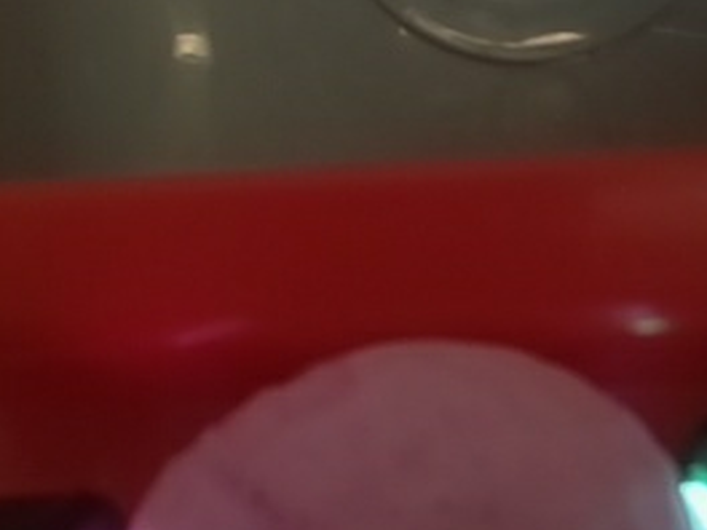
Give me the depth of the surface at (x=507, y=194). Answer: It's about 2.2 inches away.
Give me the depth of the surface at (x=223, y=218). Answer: It's about 2.3 inches away.
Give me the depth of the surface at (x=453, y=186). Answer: It's about 2.2 inches away.
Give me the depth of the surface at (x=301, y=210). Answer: It's about 2.3 inches away.
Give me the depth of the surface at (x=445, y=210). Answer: It's about 2.2 inches away.
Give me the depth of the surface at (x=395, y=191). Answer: It's about 2.2 inches away.
